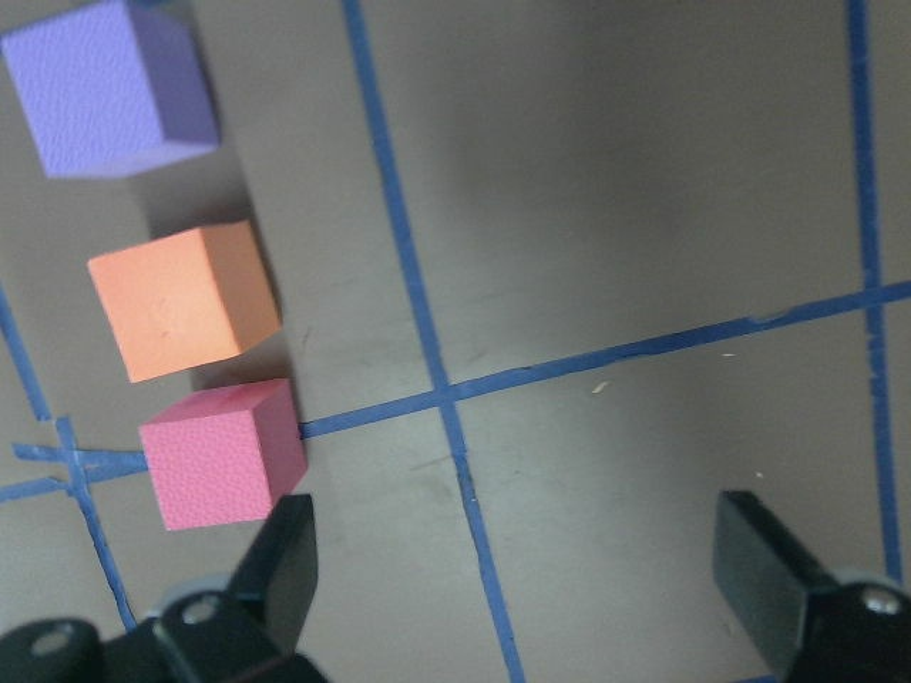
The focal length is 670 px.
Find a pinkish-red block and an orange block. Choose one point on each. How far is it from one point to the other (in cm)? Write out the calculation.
Pinkish-red block: at (225, 456), depth ≈ 33.3 cm
Orange block: at (188, 302), depth ≈ 31.5 cm
Difference across the image ≈ 7.7 cm
Depth difference = 33.3 - 31.5 = 1.8 cm
Total distance = sqrt(difference across the image^2 + depth difference^2) = sqrt(7.7^2 + 1.8^2) = 7.9 cm
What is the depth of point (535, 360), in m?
0.376
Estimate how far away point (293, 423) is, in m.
0.385
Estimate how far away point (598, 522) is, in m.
0.401
